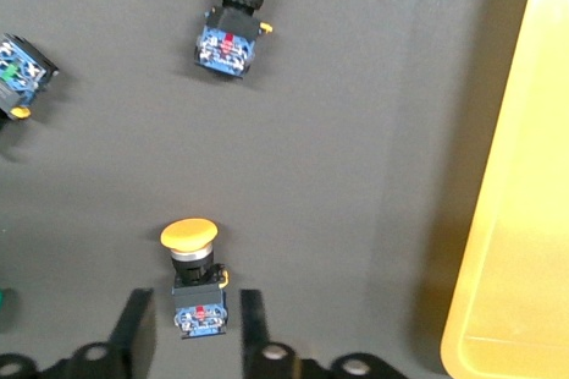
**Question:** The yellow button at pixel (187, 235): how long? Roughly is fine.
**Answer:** 38 mm.

